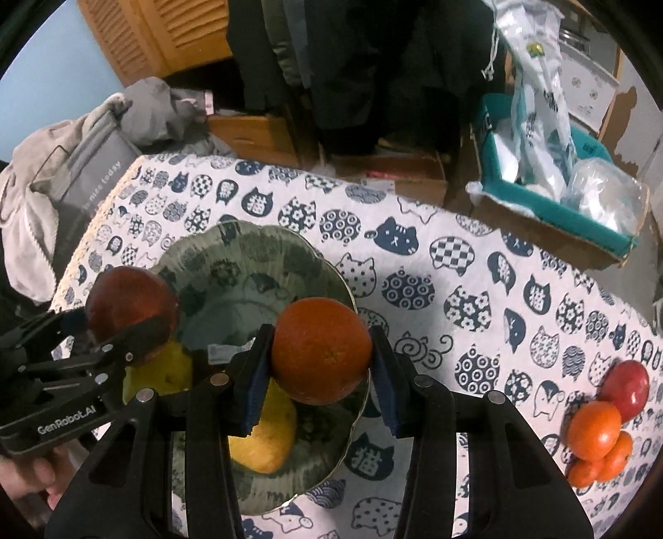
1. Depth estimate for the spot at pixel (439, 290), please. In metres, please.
0.184 m.
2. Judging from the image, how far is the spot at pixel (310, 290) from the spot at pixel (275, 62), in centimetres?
42.0 cm.
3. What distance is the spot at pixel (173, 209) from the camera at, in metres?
0.305 m.
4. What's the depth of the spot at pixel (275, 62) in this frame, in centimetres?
35.1 cm.
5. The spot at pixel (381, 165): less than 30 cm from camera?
No.
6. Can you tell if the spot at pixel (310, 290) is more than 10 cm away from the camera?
Yes.
